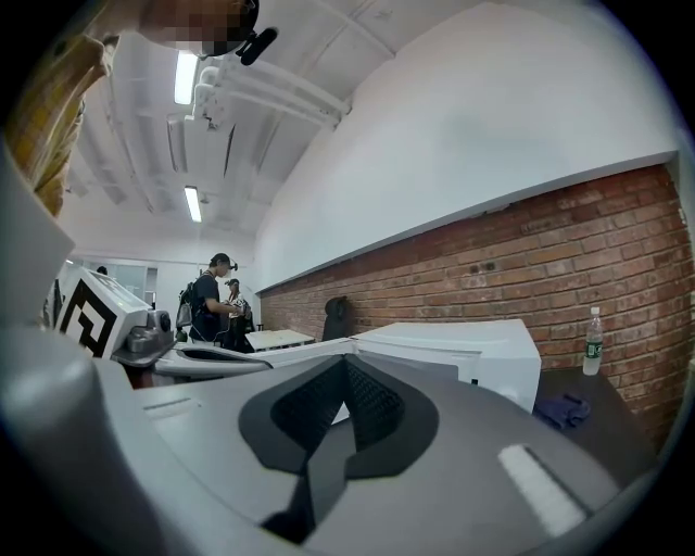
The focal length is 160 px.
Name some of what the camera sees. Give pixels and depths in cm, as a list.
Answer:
- microwave (466, 353): 24.1 cm

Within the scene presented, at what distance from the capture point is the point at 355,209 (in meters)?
1.031

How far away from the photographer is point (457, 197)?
55.0 centimetres

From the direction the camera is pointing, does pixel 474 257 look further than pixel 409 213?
No

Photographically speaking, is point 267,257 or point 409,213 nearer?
point 409,213

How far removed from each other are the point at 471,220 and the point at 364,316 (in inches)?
33.92

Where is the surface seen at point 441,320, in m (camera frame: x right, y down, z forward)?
(0.457, 0.221, 0.712)

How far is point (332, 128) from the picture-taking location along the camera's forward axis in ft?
4.333

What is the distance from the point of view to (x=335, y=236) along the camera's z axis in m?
1.206

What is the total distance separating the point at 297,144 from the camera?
181.0cm

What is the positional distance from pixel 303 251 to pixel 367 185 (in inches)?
37.30

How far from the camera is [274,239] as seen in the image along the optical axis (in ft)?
8.607

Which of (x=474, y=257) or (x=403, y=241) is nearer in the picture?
(x=474, y=257)

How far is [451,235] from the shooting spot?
0.693 m

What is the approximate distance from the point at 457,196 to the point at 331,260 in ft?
2.977

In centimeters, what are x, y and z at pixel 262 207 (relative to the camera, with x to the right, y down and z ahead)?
(-184.4, -146.9, 320.8)

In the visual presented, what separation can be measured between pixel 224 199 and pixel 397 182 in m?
3.616

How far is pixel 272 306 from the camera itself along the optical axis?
3.110 metres
